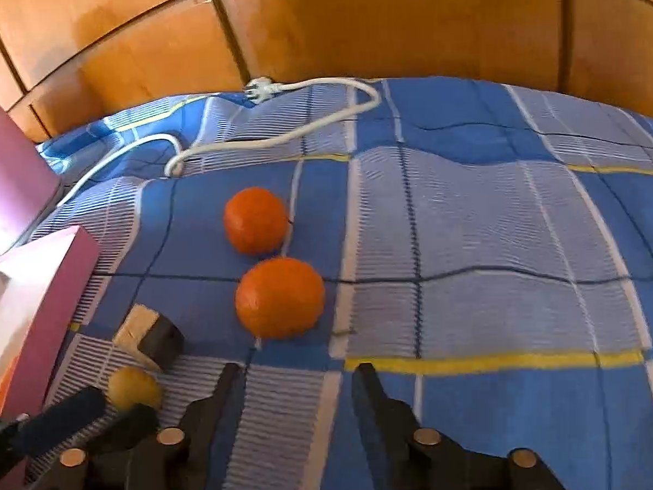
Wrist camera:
> Verify: width of the orange fruit near (279, 296) > 2.4 centimeters?
Yes
> How far is the orange fruit near (279, 296) to the yellowish round fruit near (130, 385)? [cm] Leave out the unit.
8.4
> If I'm looking through this camera, how far away is the yellowish round fruit near (130, 385)? [cm] Leave out the unit.
14.1
> depth from camera for the orange fruit near (279, 296)
[cm] Leave out the unit.
14.2
